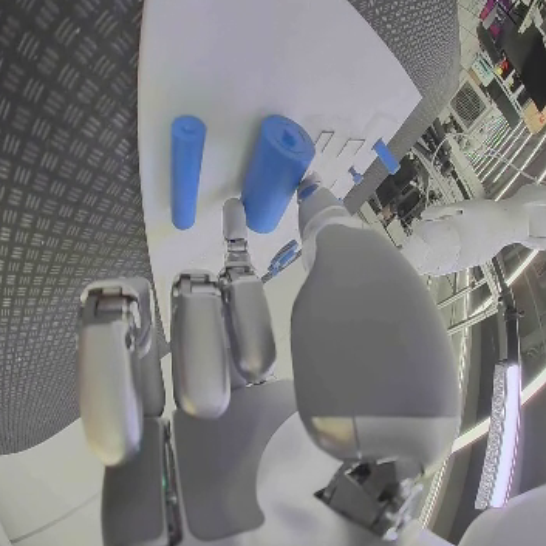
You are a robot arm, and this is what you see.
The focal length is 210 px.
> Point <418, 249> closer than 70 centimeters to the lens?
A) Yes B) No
A)
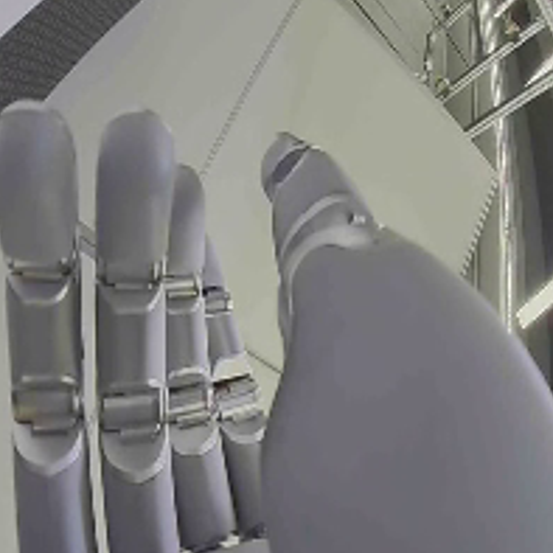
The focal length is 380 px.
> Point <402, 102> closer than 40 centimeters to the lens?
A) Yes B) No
B)
